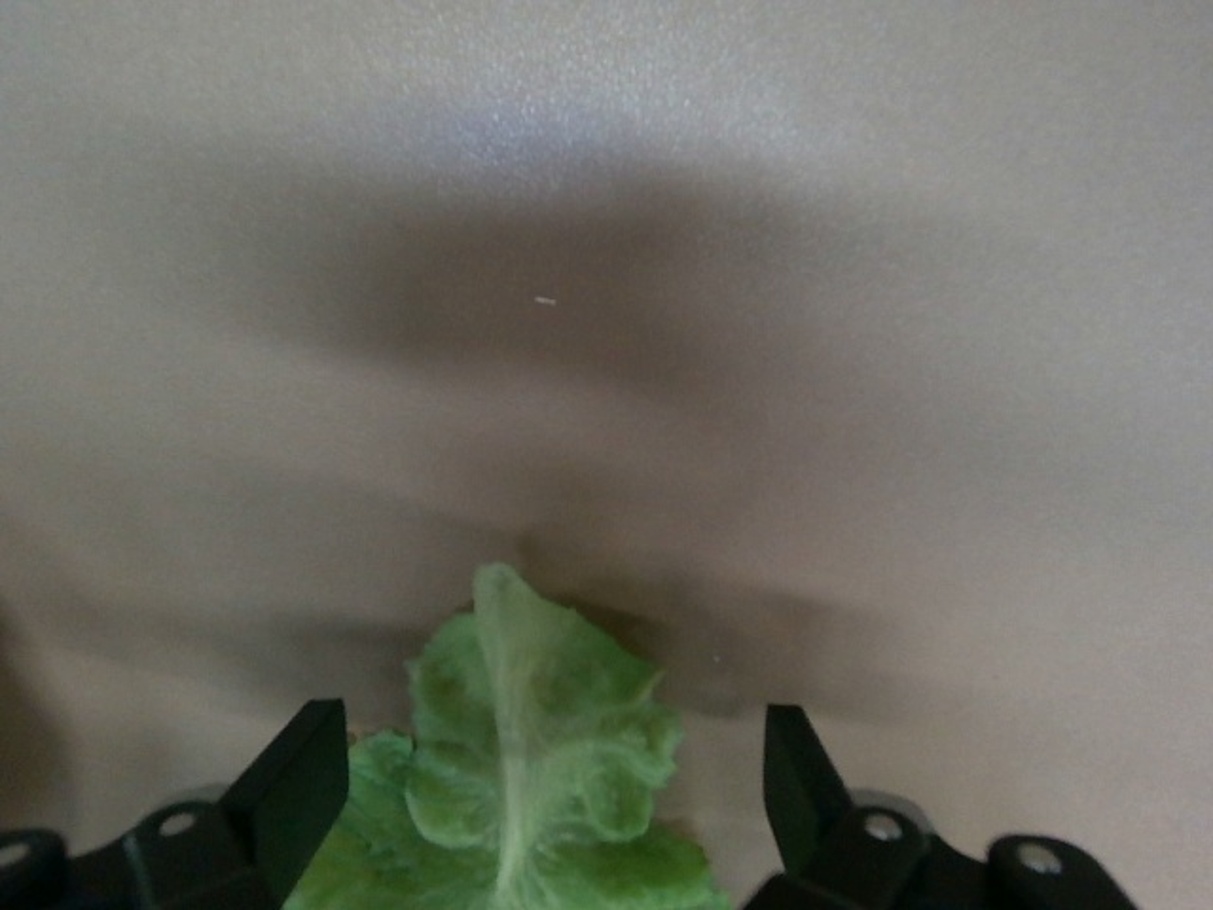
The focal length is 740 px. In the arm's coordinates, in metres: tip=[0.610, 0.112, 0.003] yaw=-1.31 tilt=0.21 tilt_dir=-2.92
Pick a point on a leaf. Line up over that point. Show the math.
Leaf: at (522, 761)
Where the gripper would land: (562, 725)
Gap right in the picture ≈ -0.008 m
Gap up in the picture ≈ -0.002 m
Picture right, in the arm's axes = (cos(yaw), sin(yaw)) = (cos(-1.31), sin(-1.31)) = (0.258, -0.966)
Picture up, in the arm's axes = (-sin(yaw), cos(yaw)) = (0.966, 0.258)
Move = gap right × picture right + gap up × picture up = -0.008 × (0.258, -0.966) + (-0.002) × (0.966, 0.258) = (-0.004, 0.007) m
New position = tip + move = (0.610, 0.112) + (-0.004, 0.007) = (0.606, 0.119) m
Length of the move = √((-0.004)² + 0.007²) = 0.008 m
Already lined up (within 0.02 m)? 0.008 < 0.02, so yes
